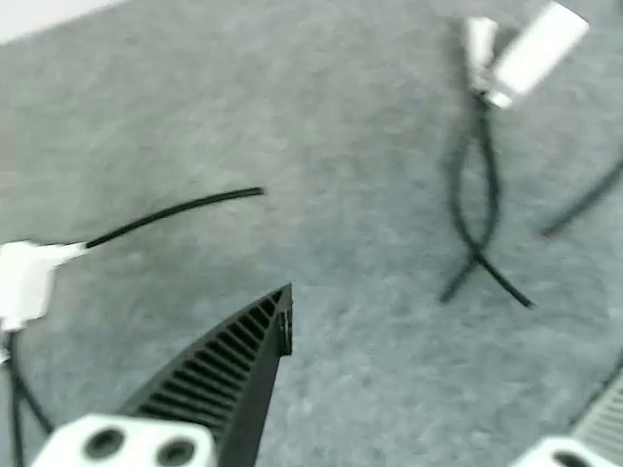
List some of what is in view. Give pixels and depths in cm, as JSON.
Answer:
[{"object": "small plug", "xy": [479, 40], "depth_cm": 24.4}, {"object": "white connector", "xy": [24, 282], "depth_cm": 28.6}]

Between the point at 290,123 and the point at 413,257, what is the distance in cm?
11.9

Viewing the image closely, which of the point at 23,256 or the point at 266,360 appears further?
the point at 23,256

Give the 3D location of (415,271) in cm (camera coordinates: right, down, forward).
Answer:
(5.6, 2.1, 23.7)

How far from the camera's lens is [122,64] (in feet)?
1.126

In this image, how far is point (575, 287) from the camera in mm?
214

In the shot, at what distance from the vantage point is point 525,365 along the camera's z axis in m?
0.210

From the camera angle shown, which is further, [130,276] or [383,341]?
[130,276]

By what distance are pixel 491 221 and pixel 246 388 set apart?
0.594ft

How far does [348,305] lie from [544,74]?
0.170 metres

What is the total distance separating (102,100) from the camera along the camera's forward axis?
339mm

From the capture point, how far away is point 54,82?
0.360 m

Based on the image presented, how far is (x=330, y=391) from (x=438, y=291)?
0.078 meters

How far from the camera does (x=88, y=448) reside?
0.071 meters

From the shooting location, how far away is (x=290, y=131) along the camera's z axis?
0.284 m

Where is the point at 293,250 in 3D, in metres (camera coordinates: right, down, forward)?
(-0.010, 0.010, 0.261)

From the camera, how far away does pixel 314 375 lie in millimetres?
238

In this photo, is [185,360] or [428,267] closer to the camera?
[185,360]
